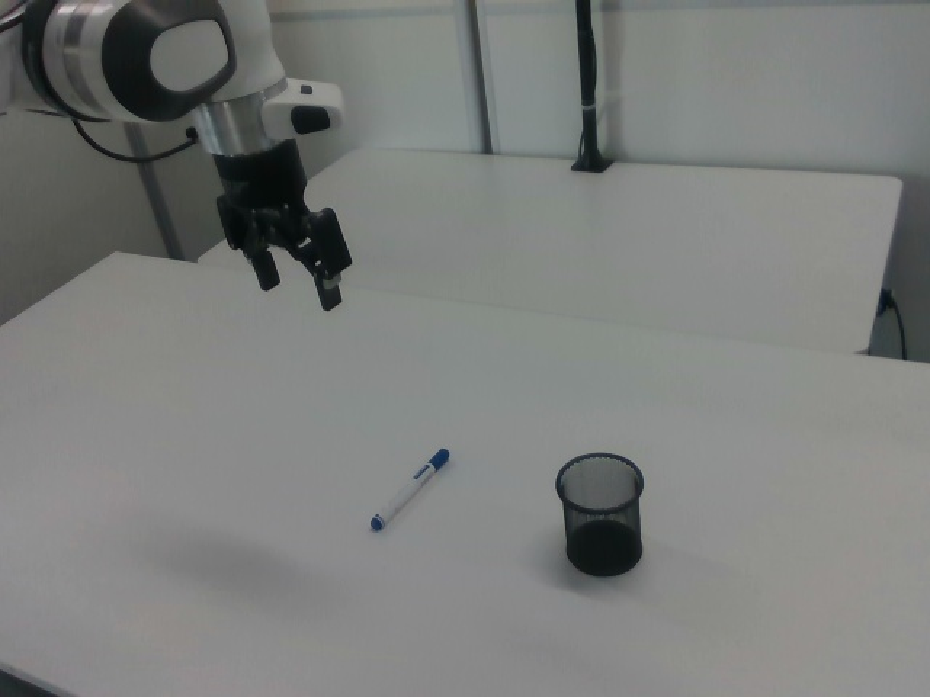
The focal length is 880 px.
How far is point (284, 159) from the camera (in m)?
0.783
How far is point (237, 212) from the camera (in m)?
0.869
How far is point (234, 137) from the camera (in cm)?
75.0
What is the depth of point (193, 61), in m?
0.664
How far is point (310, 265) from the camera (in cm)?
82.7
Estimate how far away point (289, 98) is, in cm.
75.2
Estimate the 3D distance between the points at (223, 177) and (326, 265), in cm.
12.0
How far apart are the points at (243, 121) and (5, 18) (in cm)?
19.3
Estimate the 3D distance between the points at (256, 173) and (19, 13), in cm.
21.4
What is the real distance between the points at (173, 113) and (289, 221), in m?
0.161
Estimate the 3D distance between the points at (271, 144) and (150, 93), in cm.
14.3
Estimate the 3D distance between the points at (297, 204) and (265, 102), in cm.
10.0
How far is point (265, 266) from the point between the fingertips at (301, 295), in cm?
5.0
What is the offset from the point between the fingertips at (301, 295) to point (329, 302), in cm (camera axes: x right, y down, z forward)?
3.4, 0.9, -3.7
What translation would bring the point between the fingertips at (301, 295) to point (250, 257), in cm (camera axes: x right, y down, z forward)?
-5.1, -3.8, -0.3
